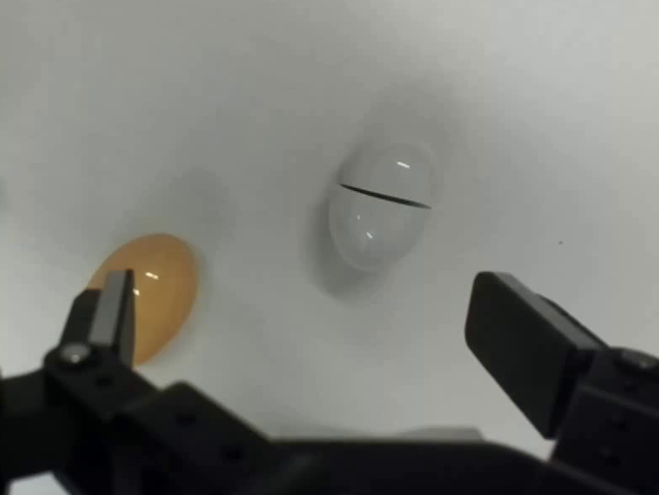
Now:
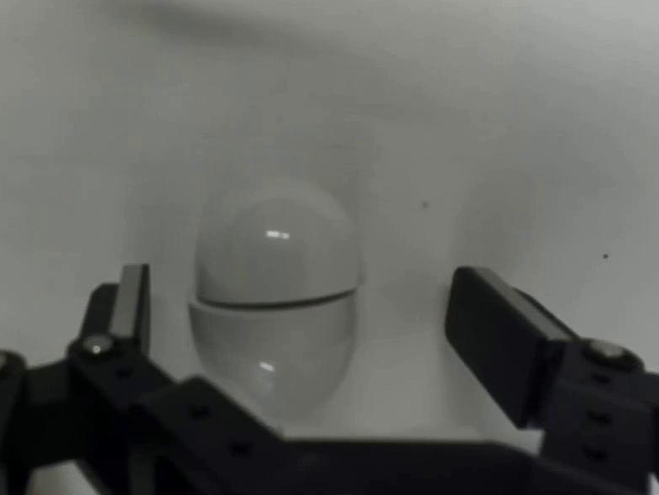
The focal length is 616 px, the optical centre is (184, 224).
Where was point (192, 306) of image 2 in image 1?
[324, 195]
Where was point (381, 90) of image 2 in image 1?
[478, 107]
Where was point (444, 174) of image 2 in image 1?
[494, 168]
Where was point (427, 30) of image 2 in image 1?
[517, 82]
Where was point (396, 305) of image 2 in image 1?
[439, 234]
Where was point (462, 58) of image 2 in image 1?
[530, 105]
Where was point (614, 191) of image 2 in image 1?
[583, 209]
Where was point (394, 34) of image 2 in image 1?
[498, 78]
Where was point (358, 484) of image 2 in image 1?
on the gripper
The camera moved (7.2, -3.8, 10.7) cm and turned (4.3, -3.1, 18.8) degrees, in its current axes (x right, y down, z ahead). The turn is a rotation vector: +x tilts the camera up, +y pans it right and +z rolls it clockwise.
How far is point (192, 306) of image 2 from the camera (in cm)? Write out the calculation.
Same point in image 1: (324, 195)
Lens distortion: small
Corrected for the turn = (324, 195) rotated by (-4.3, 3.1, -18.8) degrees = (349, 191)
Disparity in x = 349 − 192 = 157 px
Pixels from centre = 349 − 184 = 165 px
Depth = (focal length × move right − pixels from centre × move ahead) / disparity = (616 × 7.2 − 165 × 10.7) / 157 = (4435.2 − 1765.5) / 157 = 2669.7 / 157 = 17.0 cm
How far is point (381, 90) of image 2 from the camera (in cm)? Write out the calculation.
Same point in image 1: (478, 107)
Lens distortion: small
Corrected for the turn = (478, 107) rotated by (-4.3, 3.1, -18.8) degrees = (467, 57)
Disparity in x = 467 − 381 = 86 px
Pixels from centre = 467 − 184 = 283 px
Depth = (focal length × move right − pixels from centre × move ahead) / disparity = (616 × 7.2 − 283 × 10.7) / 86 = (4435.2 − 3028.1) / 86 = 1407.1 / 86 = 16.4 cm
